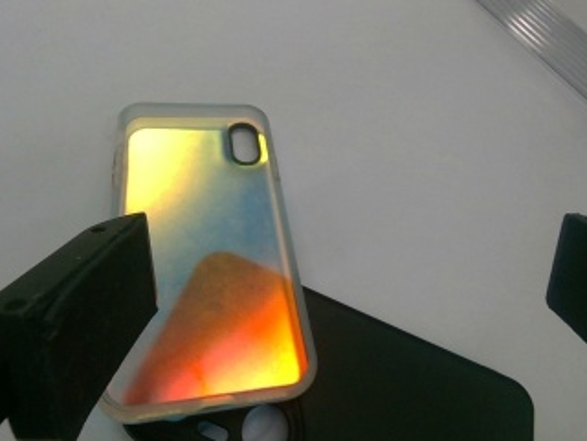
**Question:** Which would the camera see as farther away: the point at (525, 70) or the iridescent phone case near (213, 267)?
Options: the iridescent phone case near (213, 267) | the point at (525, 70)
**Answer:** the point at (525, 70)

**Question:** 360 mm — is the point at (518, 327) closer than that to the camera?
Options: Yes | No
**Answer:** Yes

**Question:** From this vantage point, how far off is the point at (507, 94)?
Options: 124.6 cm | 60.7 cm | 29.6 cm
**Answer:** 29.6 cm

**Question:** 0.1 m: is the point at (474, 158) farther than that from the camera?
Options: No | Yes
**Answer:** Yes

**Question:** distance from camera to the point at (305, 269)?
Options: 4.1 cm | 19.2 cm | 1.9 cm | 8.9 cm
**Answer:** 19.2 cm

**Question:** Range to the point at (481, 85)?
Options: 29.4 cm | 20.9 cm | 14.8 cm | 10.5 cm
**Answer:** 29.4 cm

